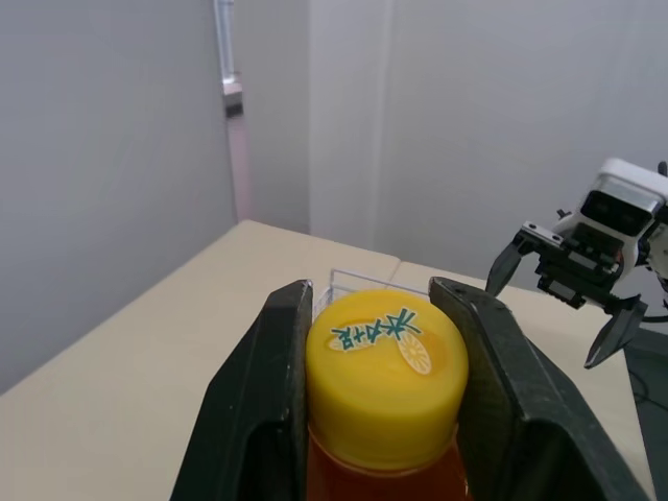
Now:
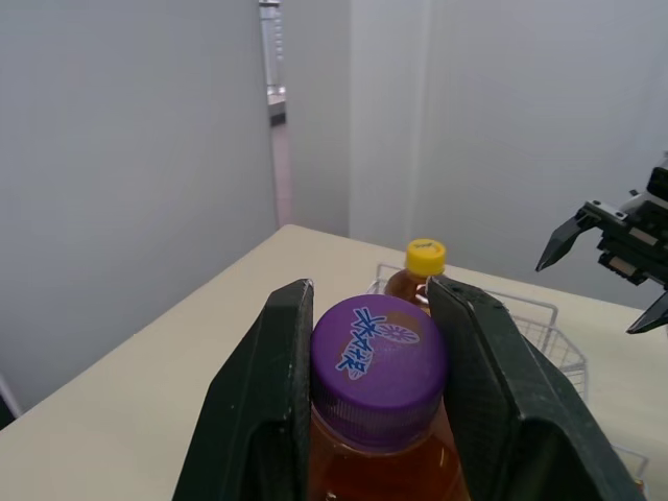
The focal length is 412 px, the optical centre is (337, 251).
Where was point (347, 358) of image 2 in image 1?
moved
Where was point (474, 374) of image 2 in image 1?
on the gripper
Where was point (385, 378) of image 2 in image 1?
moved
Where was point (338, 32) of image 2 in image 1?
[296, 20]
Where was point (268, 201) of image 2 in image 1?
[225, 197]
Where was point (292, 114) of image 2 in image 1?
[249, 105]
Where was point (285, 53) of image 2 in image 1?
[241, 40]
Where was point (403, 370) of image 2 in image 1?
moved
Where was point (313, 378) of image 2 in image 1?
on the gripper
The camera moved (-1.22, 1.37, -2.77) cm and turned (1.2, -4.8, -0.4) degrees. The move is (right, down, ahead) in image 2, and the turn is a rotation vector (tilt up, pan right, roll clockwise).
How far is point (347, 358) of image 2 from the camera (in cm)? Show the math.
Same point in image 1: it moved, so can't triangulate
Depth by eye ~ 8.0 cm
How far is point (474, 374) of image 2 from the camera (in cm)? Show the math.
Same point in image 1: it moves with the camera, so can't triangulate
Depth by eye ~ 7.1 cm
